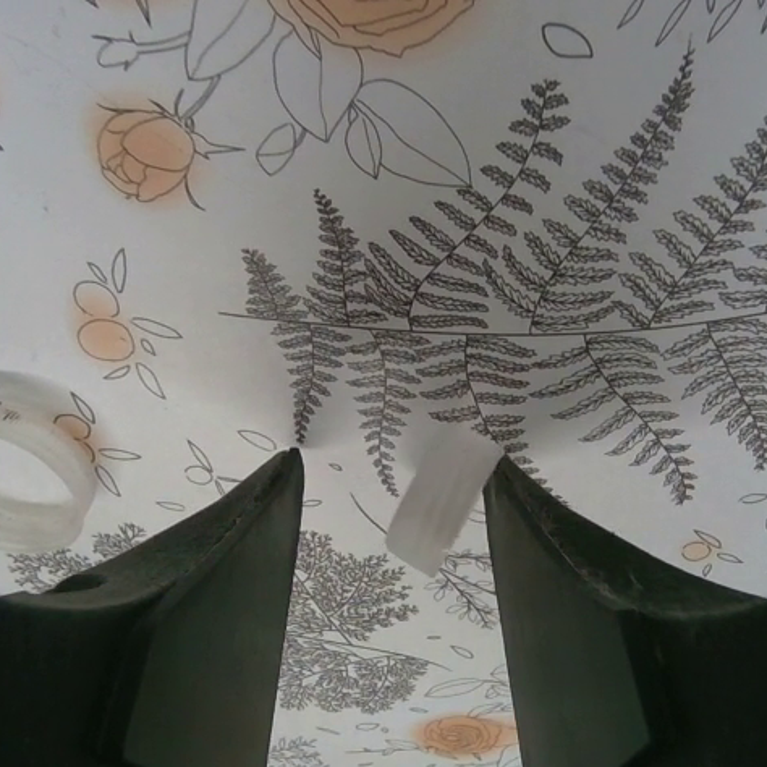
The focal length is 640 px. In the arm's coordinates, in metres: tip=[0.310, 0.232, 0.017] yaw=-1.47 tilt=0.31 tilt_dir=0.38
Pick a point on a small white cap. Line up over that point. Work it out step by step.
Small white cap: pixel (442, 494)
Spot straight below the gripper: (394, 450)
Offset right in the image ≈ 0.011 m
Offset up in the image ≈ -0.006 m
Image right, in the arm's axes = (cos(yaw), sin(yaw)) = (cos(-1.47), sin(-1.47)) = (0.101, -0.995)
Image up, in the arm's axes = (-sin(yaw), cos(yaw)) = (0.995, 0.101)
Move = offset right · image right + offset up · image up = 0.011 · (0.101, -0.995) + (-0.006) · (0.995, 0.101) = (-0.005, -0.012) m
Goal = tip + move = (0.310, 0.232) + (-0.005, -0.012) = (0.305, 0.220) m
Distance to move = √((-0.005)² + (-0.012)²) = 0.013 m
Already lined up (within 0.02 m)? 0.013 < 0.02, so yes
